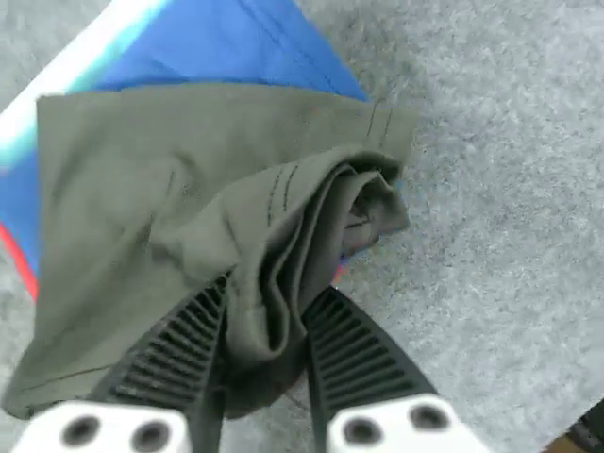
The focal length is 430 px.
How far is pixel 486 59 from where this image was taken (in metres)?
0.256

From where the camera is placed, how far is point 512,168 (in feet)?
0.845

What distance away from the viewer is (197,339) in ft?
0.328

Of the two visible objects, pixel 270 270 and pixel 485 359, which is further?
pixel 485 359

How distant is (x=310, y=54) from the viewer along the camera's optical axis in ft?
0.719

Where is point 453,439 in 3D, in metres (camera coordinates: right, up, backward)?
(0.026, -0.036, -0.072)

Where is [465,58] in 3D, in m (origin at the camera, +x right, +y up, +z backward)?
(0.101, 0.096, -0.257)

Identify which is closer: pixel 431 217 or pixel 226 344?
pixel 226 344

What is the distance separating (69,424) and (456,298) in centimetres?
23.2

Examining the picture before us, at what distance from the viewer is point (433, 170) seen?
0.259 meters

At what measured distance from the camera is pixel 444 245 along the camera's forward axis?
260mm

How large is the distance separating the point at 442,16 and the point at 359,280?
166mm

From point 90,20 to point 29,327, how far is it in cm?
19.5

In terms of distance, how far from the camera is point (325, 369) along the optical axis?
95 mm

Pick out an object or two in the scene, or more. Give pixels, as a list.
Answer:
- dark olive shirt (189, 209)

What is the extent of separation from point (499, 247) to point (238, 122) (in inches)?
6.75

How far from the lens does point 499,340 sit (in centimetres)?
26.1
